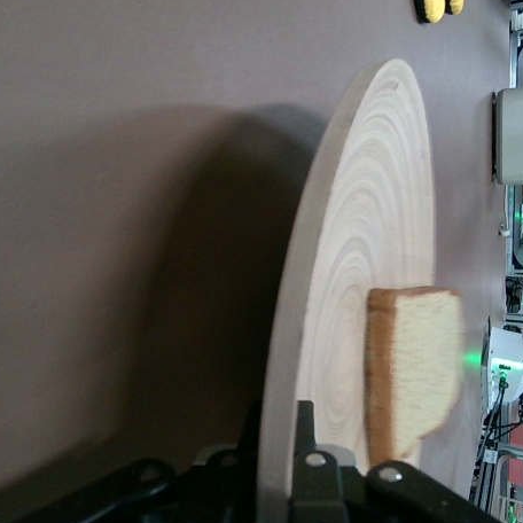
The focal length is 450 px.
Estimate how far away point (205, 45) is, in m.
0.17
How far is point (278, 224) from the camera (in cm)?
22.9
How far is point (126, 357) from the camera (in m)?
0.15
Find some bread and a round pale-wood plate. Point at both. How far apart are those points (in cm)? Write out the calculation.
Bread: pixel (414, 351), depth ~ 27.7 cm
Round pale-wood plate: pixel (364, 227), depth ~ 23.9 cm
Difference in the image plane ~ 8.3 cm
Depth difference = 27.7 - 23.9 = 3.8 cm
Distance = sqrt(difference in the image plane**2 + depth difference**2) = sqrt(8.3**2 + 3.8**2) = 9.1 cm
